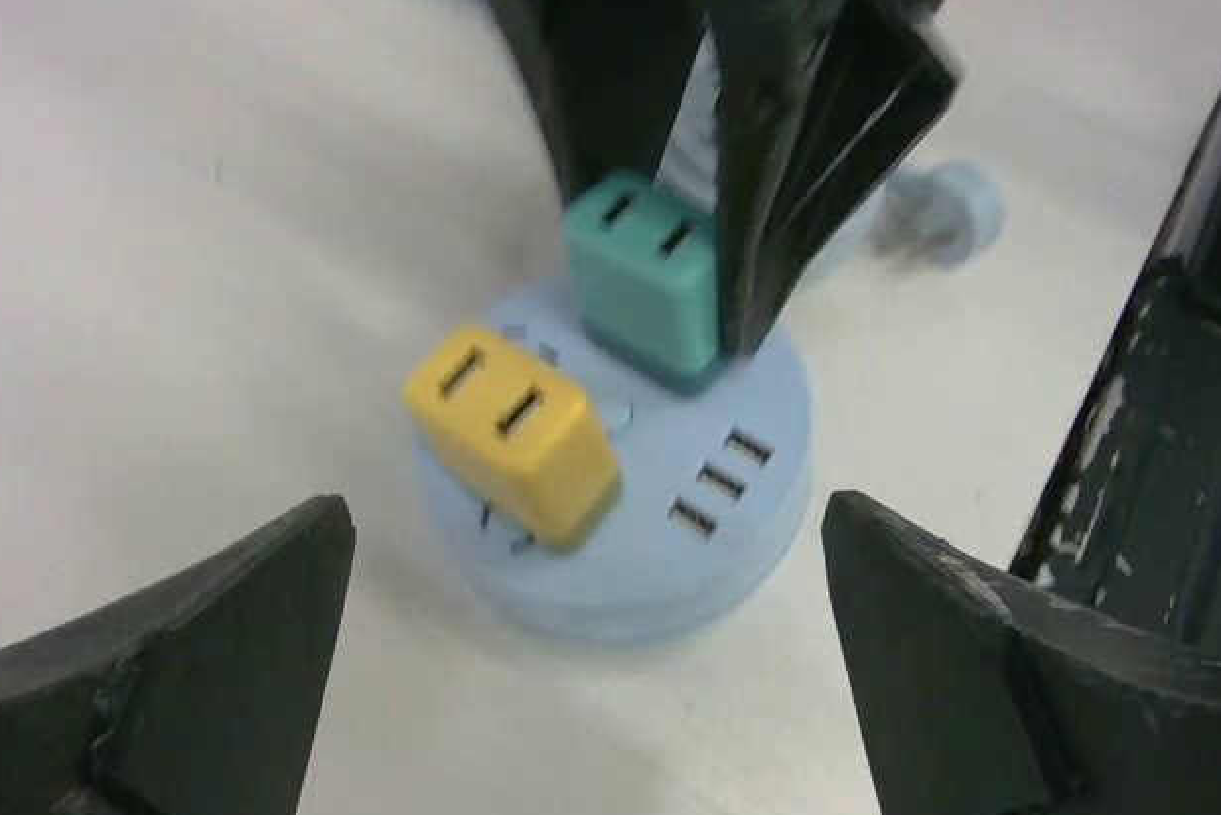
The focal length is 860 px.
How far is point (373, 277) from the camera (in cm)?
29.8
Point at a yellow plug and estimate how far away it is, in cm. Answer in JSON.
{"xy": [502, 411], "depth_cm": 17.7}
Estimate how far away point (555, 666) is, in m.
0.231
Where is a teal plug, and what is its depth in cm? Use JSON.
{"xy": [640, 235], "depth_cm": 19.8}
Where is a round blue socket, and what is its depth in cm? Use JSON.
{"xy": [687, 545], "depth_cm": 20.4}
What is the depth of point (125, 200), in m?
0.304
